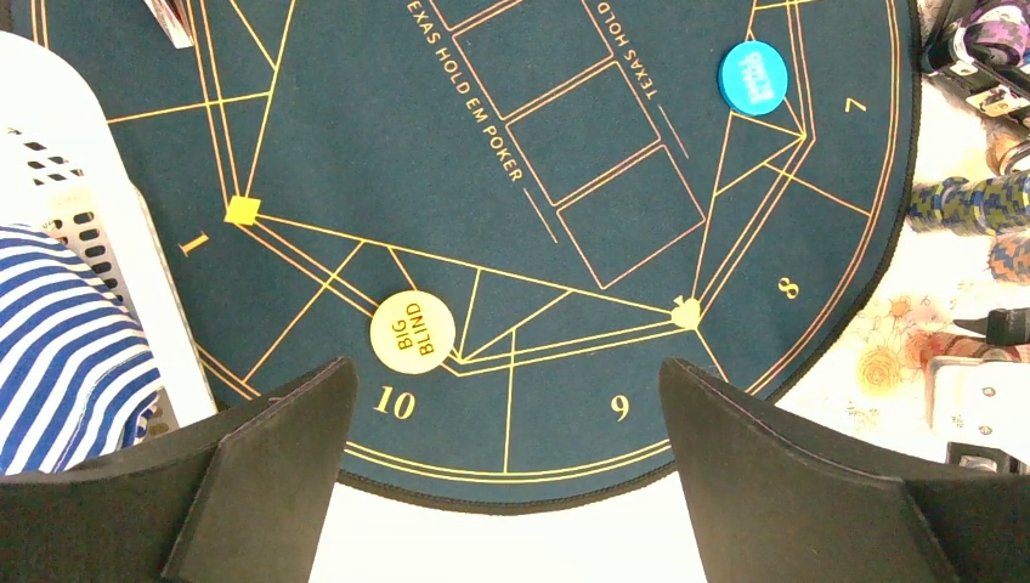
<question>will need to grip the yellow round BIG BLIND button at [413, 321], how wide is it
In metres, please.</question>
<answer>0.050 m</answer>
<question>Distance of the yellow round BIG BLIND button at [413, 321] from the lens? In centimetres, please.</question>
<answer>31.7 cm</answer>
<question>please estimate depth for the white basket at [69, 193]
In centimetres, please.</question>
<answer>28.1 cm</answer>
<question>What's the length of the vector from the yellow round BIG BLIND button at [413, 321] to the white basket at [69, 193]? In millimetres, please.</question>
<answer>197 mm</answer>
